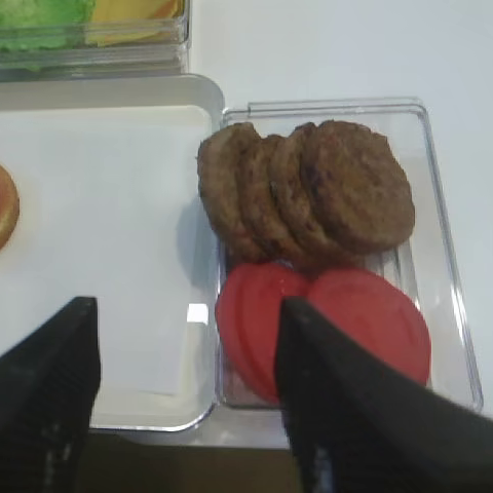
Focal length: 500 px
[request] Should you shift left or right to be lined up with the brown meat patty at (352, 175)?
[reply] right
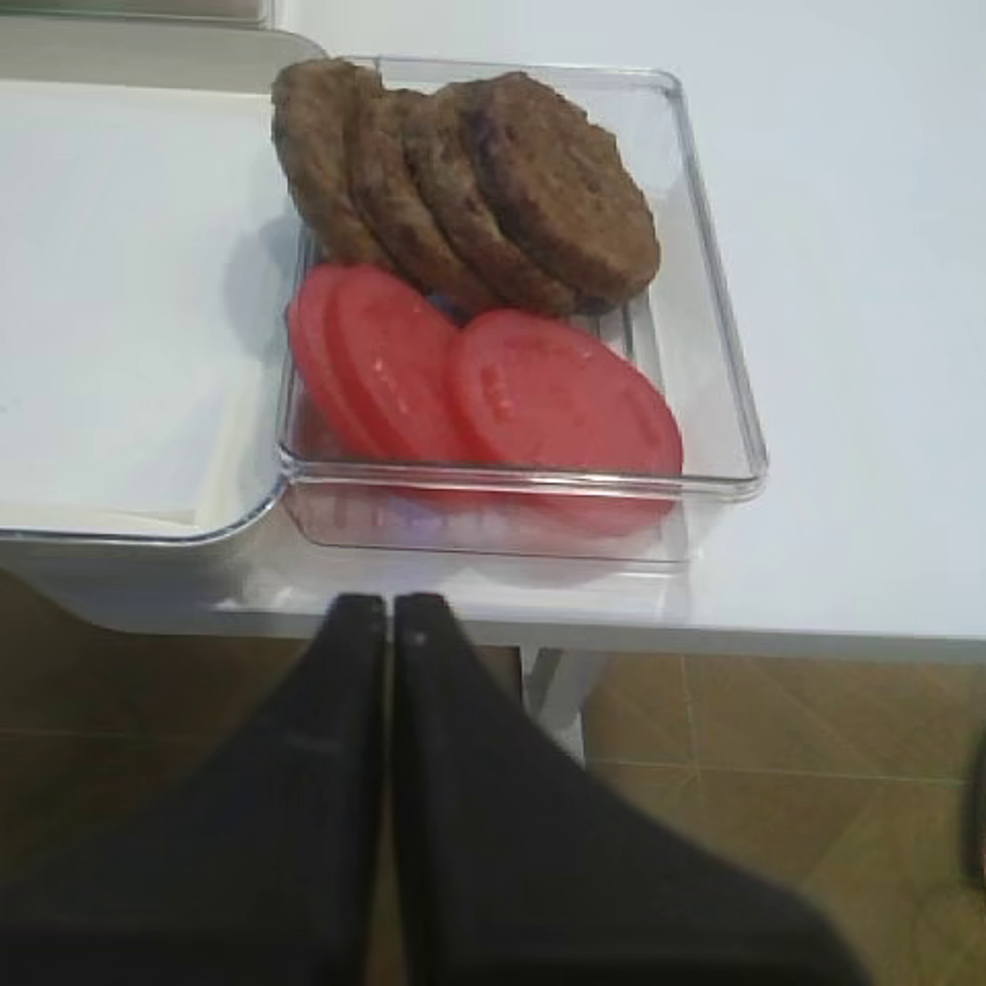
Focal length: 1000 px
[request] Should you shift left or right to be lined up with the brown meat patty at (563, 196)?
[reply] right
